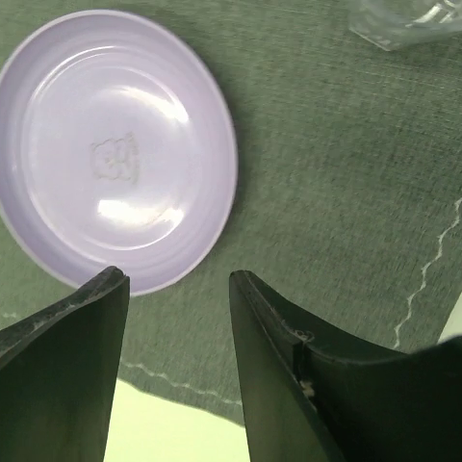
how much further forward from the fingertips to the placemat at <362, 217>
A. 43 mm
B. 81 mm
B.
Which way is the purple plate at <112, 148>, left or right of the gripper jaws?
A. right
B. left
B.
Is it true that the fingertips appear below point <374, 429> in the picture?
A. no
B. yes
A.
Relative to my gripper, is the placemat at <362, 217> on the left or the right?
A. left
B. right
B.
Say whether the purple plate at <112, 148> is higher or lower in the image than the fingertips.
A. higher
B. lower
A.
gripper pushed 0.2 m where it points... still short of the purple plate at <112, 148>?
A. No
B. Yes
A.
